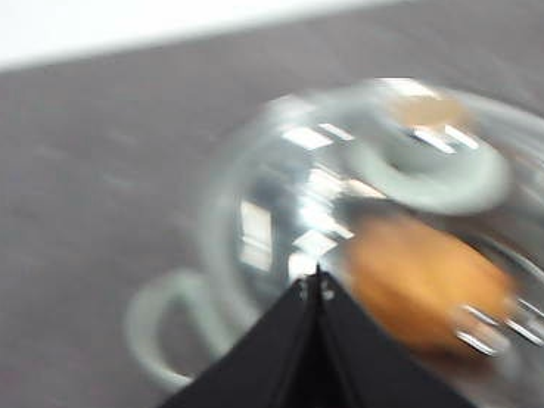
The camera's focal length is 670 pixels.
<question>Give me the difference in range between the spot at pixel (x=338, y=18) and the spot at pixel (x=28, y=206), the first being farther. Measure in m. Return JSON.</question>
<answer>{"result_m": 0.242}</answer>
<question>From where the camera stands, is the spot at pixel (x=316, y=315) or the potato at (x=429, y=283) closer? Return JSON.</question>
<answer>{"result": "spot at pixel (x=316, y=315)"}</answer>
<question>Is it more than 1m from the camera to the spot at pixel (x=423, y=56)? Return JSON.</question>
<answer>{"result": false}</answer>
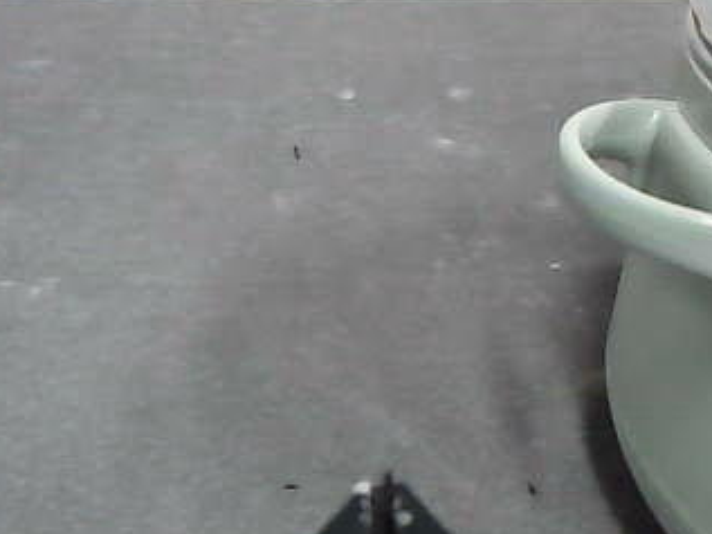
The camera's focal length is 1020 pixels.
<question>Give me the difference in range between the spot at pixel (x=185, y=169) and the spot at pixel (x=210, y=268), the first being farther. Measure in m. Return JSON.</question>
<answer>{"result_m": 0.079}</answer>
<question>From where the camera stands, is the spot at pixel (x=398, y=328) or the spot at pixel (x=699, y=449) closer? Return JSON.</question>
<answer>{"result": "spot at pixel (x=699, y=449)"}</answer>
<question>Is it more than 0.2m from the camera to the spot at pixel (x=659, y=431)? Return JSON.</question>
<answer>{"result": true}</answer>
